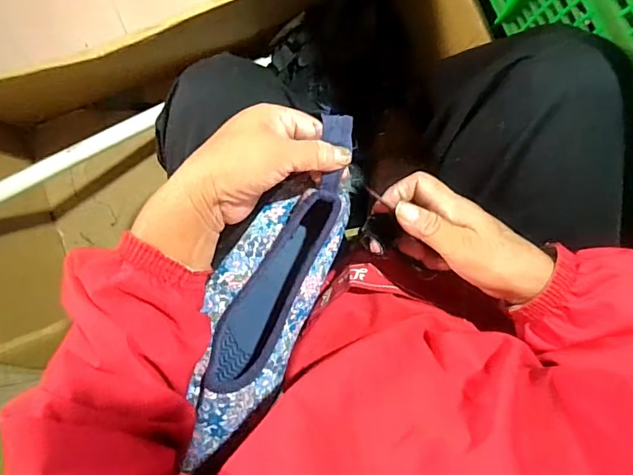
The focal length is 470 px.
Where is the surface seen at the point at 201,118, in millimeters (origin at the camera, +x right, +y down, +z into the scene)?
(-101, -105, 411)

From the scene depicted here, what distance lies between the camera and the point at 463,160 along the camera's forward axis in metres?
0.45

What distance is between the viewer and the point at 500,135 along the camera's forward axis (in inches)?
16.09

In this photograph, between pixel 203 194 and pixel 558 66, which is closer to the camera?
pixel 203 194

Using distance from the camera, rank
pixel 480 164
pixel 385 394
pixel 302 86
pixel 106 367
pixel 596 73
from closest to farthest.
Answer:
pixel 106 367 → pixel 385 394 → pixel 596 73 → pixel 480 164 → pixel 302 86

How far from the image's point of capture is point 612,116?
0.38 metres

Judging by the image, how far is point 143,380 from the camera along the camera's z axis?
0.31 meters

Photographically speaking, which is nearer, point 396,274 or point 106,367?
point 106,367

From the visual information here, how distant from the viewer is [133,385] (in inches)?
12.19

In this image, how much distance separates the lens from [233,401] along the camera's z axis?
14.13 inches

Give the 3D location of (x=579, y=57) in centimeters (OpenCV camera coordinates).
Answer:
(21.1, -14.5, 36.9)

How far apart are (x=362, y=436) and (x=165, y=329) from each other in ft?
0.49

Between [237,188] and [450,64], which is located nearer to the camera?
[237,188]

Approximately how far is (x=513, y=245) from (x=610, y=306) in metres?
0.08

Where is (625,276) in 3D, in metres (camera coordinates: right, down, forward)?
(0.222, 0.028, 0.332)

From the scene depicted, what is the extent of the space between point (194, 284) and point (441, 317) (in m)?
0.21

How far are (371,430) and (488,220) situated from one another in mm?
172

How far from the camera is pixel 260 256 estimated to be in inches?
14.77

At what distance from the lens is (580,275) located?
33.9 centimetres

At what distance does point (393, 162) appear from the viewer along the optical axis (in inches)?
29.88

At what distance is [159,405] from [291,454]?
4.10 inches

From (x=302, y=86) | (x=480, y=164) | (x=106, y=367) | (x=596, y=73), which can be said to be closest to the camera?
(x=106, y=367)

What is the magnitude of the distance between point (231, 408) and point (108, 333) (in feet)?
0.38
